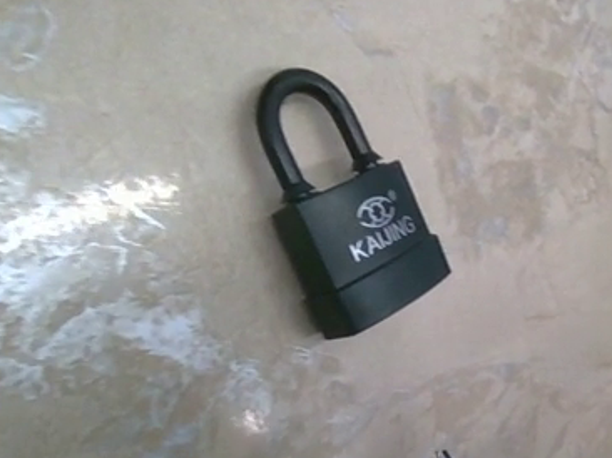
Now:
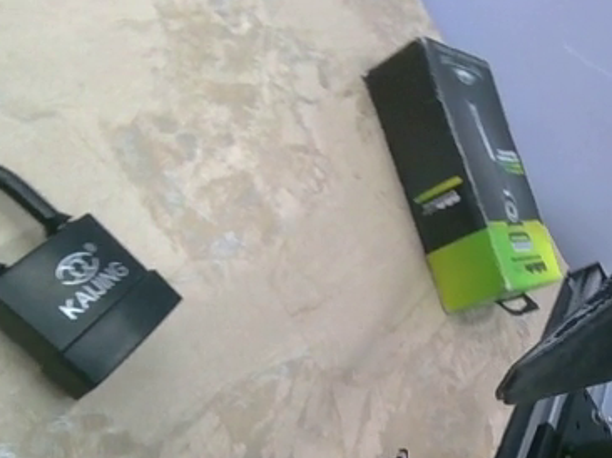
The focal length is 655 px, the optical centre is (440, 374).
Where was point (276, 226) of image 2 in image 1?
[540, 225]
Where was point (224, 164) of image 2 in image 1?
[515, 148]
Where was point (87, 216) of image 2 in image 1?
[396, 163]
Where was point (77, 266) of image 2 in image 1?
[376, 210]
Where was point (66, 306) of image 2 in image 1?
[355, 246]
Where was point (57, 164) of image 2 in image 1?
[379, 103]
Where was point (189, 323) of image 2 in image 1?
[438, 295]
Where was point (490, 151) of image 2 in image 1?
out of view
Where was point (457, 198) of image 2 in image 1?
out of view
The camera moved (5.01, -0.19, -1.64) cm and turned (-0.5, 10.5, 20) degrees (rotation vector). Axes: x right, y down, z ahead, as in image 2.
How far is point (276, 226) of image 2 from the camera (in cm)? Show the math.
Match in image 1: (540, 225)
Lens distortion: small
Corrected for the turn = (540, 225) rotated by (0.5, -10.5, -20) degrees = (364, 215)
Parallax in x = 364 − 276 = 88 px
Pixels from centre = 364 − 440 = -76 px
Depth = (focal length × move right − pixels from centre × move ahead) ÷ parallax = (655 × 5.01 − (-76) × (-1.64)) ÷ 88 = (3281.55 − 124.64) ÷ 88 = 3156.91 ÷ 88 = 35.9 cm
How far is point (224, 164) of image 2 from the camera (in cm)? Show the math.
Match in image 1: (515, 148)
Lens distortion: small
Corrected for the turn = (515, 148) rotated by (0.5, -10.5, -20) degrees = (313, 149)
Parallax in x = 313 − 224 = 89 px
Pixels from centre = 313 − 440 = -127 px
Depth = (focal length × move right − pixels from centre × move ahead) ÷ parallax = (655 × 5.01 − (-127) × (-1.64)) ÷ 89 = (3281.55 − 208.28) ÷ 89 = 3073.27 ÷ 89 = 34.5 cm
